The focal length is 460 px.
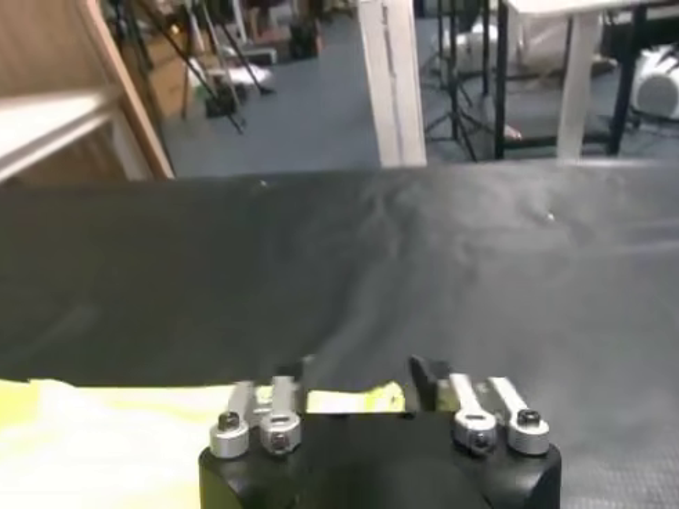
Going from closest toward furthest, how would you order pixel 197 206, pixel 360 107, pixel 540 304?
pixel 540 304, pixel 197 206, pixel 360 107

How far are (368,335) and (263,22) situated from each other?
21.039 ft

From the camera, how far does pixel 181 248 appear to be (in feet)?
1.358

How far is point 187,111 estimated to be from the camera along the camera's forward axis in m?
3.867

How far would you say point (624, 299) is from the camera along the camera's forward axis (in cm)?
27.5

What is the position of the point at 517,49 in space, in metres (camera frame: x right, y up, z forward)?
(1.279, 1.470, 3.264)

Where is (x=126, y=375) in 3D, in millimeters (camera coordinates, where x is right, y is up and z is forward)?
(-139, -79, 295)

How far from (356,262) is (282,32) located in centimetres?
567.2

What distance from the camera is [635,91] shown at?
2.246 metres

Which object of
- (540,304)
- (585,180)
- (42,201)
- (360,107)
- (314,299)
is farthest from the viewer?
(360,107)

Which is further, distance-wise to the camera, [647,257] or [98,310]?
[98,310]

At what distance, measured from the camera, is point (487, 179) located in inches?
16.57

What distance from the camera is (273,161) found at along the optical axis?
8.771 ft

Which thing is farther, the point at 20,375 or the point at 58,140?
the point at 58,140

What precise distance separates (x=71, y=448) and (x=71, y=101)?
109.5 cm

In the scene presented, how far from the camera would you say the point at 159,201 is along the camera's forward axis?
50.6 cm

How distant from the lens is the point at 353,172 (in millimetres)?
480

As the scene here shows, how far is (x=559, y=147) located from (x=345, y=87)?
2.652 meters

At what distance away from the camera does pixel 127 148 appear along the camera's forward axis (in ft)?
3.990

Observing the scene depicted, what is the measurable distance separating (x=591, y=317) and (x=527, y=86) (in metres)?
3.080

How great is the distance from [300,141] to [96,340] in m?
2.639

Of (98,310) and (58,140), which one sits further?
(58,140)

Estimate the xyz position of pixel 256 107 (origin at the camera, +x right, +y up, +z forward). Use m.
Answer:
(-0.659, 1.168, 3.637)
